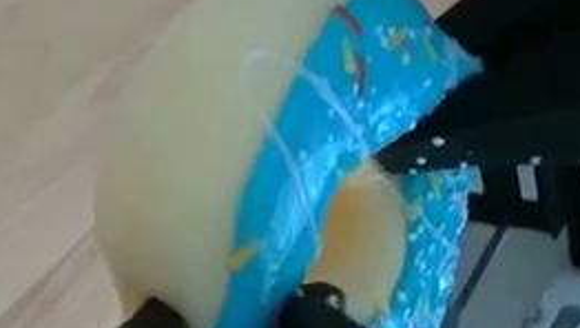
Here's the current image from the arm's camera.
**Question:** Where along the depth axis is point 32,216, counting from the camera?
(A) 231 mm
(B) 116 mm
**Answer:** (A) 231 mm

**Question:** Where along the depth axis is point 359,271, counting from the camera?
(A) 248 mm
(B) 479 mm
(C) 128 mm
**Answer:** (C) 128 mm

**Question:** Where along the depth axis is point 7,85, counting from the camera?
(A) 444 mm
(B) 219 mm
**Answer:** (B) 219 mm

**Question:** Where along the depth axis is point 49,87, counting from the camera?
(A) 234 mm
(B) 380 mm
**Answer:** (A) 234 mm

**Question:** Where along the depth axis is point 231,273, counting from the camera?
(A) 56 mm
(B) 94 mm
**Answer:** (B) 94 mm

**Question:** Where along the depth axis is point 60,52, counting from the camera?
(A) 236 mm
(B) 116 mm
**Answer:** (A) 236 mm

